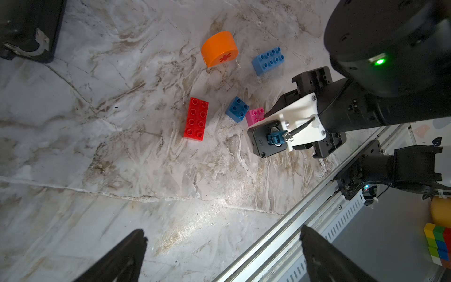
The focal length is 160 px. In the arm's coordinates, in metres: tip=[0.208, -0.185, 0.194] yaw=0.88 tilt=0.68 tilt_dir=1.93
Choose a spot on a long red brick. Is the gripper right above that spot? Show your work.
Long red brick: pixel (195, 119)
Going straight down, the gripper lands at: (182, 190)
Offset right in the picture ≈ 0.016 m
Offset up in the picture ≈ 0.111 m
Picture right, in the arm's axes = (cos(yaw), sin(yaw)) = (cos(0.88), sin(0.88)) = (0.637, 0.771)
Picture up, in the arm's axes = (-sin(yaw), cos(yaw)) = (-0.771, 0.637)
Move = offset right × picture right + offset up × picture up = 0.016 × (0.637, 0.771) + 0.111 × (-0.771, 0.637) = (-0.075, 0.083) m
New position = tip + move = (0.208, -0.185) + (-0.075, 0.083) = (0.133, -0.102) m
Distance to move = √((-0.075)² + 0.083²) = 0.112 m
Lined up (within 0.02 m)? 0.112 ≥ 0.02, so no
